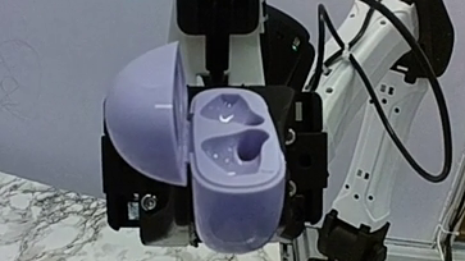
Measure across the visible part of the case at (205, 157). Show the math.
Physical size ≈ 4.4 cm
Edges: (107, 97), (282, 204)
Size in pixels = √((282 − 107)² + (204 − 97)²) = 205 px
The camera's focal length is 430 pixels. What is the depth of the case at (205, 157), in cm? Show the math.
Depth = focal length × physical size / size in pixels = 430 × 4.4 / 205 = 9.2 cm
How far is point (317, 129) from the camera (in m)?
0.201
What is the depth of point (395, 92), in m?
0.460
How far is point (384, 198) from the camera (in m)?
0.490
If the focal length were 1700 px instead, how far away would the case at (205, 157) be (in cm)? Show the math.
Depth = focal length × physical size / size in pixels = 1700 × 4.4 / 205 = 36.5 cm
